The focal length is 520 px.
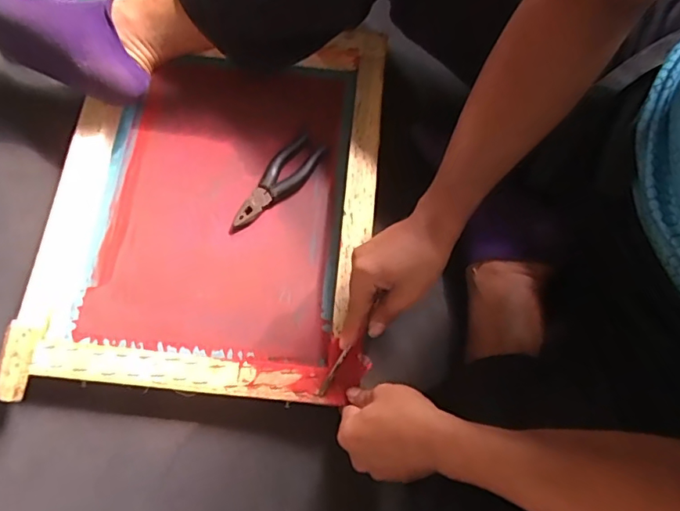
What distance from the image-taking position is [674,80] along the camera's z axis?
41.5 cm

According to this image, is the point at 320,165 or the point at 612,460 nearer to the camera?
the point at 612,460

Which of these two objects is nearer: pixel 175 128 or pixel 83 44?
pixel 83 44

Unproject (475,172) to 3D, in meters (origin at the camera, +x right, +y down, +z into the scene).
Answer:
(0.121, -0.075, 0.469)

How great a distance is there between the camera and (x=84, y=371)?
537 mm

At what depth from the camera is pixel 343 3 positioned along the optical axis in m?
0.611

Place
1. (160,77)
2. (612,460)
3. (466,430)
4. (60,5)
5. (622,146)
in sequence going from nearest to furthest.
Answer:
(612,460) → (466,430) → (622,146) → (60,5) → (160,77)

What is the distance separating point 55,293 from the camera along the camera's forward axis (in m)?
0.592

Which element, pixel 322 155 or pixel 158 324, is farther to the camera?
pixel 322 155

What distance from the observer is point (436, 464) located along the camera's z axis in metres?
0.432

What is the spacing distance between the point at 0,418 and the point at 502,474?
0.514 meters

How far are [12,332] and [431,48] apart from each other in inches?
21.84

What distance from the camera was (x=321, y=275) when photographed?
2.035 feet

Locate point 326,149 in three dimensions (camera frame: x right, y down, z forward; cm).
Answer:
(-1.7, -13.3, 64.8)

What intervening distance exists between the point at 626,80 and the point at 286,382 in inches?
17.39

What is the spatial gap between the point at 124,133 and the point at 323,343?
0.358 metres

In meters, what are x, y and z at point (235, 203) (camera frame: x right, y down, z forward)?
(-0.130, -0.065, 0.636)

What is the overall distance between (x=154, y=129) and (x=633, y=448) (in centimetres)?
59.7

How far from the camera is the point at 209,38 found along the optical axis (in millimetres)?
617

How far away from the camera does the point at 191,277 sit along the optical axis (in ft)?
1.990

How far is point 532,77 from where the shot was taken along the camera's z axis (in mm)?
427

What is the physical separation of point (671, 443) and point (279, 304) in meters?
0.389

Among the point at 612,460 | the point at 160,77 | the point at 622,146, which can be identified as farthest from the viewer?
the point at 160,77
